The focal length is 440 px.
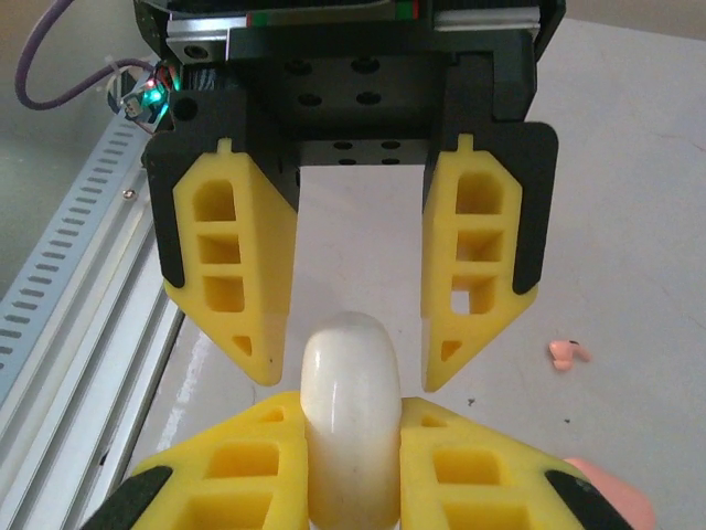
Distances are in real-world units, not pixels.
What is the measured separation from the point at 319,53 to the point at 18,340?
32.3 centimetres

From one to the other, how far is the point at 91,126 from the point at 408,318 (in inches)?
13.48

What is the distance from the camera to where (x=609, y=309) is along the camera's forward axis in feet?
1.130

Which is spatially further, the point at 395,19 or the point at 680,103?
the point at 680,103

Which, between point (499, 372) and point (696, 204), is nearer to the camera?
point (499, 372)

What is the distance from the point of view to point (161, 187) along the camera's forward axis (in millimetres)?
106

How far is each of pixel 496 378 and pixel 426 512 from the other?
281mm

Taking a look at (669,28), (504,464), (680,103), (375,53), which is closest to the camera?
(504,464)

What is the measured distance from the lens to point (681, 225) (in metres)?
0.389

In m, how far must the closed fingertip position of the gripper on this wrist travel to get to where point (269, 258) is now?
0.048

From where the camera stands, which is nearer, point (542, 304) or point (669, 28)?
point (542, 304)

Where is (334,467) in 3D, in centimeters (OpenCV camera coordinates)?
(-0.3, 3.5, 7.4)

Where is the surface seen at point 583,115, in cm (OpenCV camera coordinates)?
(24.3, -15.6, 44.9)

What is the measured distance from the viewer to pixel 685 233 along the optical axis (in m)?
0.385

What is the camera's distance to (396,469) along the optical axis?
6.3cm

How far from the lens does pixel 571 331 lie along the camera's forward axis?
0.334 m

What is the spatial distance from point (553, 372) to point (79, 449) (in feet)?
1.073

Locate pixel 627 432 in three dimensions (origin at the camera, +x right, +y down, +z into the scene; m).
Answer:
(0.193, 0.117, 0.300)

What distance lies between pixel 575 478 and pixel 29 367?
34.8 centimetres

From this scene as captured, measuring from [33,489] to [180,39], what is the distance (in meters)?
0.291

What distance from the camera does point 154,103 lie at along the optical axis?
1.330ft

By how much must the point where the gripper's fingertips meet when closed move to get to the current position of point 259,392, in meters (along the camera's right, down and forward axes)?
(-0.064, 0.054, 0.205)

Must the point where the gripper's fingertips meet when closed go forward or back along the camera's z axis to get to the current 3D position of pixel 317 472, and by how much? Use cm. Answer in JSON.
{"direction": "back", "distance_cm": 3.2}

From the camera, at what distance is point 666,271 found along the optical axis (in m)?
0.365

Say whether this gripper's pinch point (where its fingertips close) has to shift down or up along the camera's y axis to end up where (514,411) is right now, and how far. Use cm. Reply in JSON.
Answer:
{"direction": "down", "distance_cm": 6.9}

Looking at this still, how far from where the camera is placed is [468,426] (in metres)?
0.077

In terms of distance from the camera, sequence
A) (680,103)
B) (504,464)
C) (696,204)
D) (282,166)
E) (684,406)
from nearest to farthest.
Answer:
1. (504,464)
2. (282,166)
3. (684,406)
4. (696,204)
5. (680,103)
